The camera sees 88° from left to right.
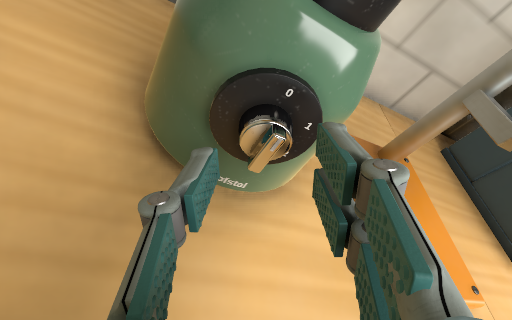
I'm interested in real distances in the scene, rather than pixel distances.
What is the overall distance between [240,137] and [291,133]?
0.030 m

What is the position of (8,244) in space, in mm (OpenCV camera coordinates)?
(-132, 45, 141)

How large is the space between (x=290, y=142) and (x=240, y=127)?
31 millimetres

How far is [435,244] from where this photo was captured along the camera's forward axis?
0.304 metres

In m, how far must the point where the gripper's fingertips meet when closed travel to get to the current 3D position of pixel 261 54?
0.069

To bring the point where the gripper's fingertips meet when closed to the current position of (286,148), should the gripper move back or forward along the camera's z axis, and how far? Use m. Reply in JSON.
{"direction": "forward", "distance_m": 0.030}

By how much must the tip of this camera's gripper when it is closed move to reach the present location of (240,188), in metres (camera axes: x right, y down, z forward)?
(-0.018, 0.015, 0.088)

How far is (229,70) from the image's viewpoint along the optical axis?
153 mm

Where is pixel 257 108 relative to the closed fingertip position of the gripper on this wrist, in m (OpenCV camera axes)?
(-0.004, -0.039, 0.025)

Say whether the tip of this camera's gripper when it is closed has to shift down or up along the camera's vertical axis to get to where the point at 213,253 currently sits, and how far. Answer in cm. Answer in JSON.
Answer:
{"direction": "down", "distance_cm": 5.9}

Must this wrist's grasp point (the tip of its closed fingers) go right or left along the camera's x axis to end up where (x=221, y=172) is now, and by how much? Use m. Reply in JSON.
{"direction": "left", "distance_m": 0.032}

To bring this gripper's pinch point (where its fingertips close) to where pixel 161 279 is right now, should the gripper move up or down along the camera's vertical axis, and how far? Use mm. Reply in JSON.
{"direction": "down", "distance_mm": 24}

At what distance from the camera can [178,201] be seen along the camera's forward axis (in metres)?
0.096

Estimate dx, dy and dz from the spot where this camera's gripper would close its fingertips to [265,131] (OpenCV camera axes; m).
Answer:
(0.000, -0.025, 0.021)

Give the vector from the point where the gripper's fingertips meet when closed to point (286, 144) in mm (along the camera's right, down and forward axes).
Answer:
(13, -18, 28)

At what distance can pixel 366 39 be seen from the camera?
0.159 metres

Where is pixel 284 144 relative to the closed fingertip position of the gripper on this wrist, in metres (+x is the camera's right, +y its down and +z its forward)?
(0.012, -0.018, 0.028)

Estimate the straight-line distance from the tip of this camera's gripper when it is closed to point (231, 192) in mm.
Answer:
108

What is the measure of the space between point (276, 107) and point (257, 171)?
3.9 centimetres

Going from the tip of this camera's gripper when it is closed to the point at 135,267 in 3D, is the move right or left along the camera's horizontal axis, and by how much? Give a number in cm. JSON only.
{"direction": "left", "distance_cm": 3.7}
